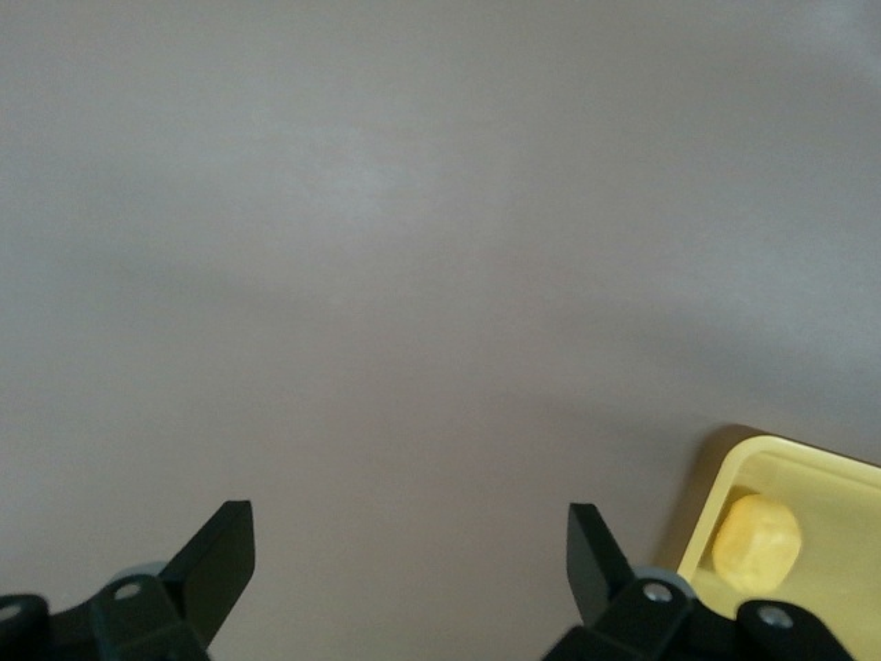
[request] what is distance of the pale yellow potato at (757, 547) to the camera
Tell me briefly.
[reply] In this image, the depth of the pale yellow potato at (757, 547) is roughly 46.5 cm.
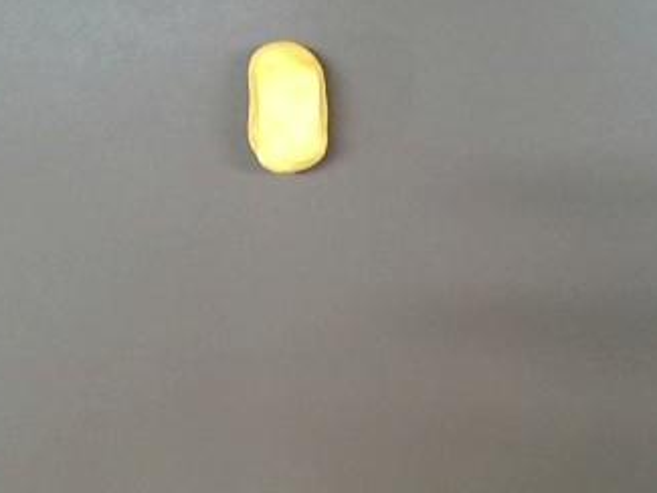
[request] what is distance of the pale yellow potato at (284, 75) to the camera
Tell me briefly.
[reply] In this image, the depth of the pale yellow potato at (284, 75) is roughly 53.5 cm.
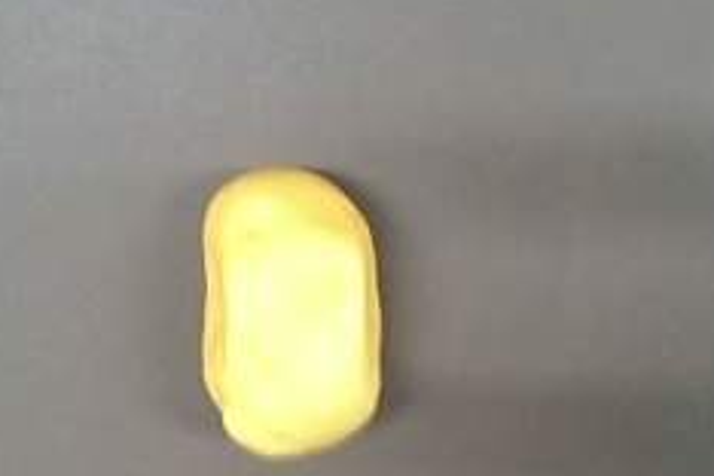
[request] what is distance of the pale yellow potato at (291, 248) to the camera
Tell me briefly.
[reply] In this image, the depth of the pale yellow potato at (291, 248) is roughly 34.0 cm.
